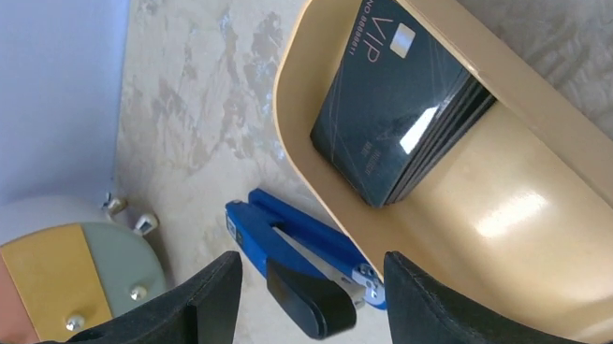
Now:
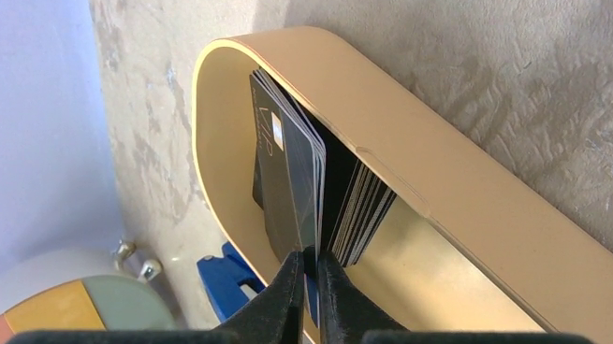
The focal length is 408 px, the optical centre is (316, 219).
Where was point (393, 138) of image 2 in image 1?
[498, 67]
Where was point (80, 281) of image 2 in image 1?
[78, 225]
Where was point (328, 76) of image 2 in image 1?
[444, 13]
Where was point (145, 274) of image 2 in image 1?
[141, 227]
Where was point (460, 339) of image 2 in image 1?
on the gripper
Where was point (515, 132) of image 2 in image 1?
[587, 78]
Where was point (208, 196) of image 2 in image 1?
[276, 127]
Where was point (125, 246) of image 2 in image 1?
[117, 201]
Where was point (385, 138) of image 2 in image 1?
[493, 65]
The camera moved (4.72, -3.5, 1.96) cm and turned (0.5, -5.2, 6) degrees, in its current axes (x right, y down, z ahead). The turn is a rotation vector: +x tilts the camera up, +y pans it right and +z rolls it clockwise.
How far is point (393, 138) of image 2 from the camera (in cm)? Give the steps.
In image 1: (498, 67)
Lens distortion: small
With the camera's turn undone = (498, 67) rotated by (-0.5, 5.2, -6) degrees = (526, 43)
Shift in x = 526 − 393 = 133 px
Pixels from centre = 526 − 316 = 210 px
Depth = (focal length × move right − pixels from centre × move ahead) / shift = (408 × 4.72 − 210 × 1.96) / 133 = (1925.76 − 411.6) / 133 = 1514.16 / 133 = 11.4 cm
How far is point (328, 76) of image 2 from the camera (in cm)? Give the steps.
In image 1: (444, 13)
Lens distortion: small
With the camera's turn undone = (444, 13) rotated by (-0.5, 5.2, -6) degrees = (462, -3)
Shift in x = 462 − 328 = 134 px
Pixels from centre = 462 − 316 = 146 px
Depth = (focal length × move right − pixels from centre × move ahead) / shift = (408 × 4.72 − 146 × 1.96) / 134 = (1925.76 − 286.16) / 134 = 1639.6 / 134 = 12.2 cm
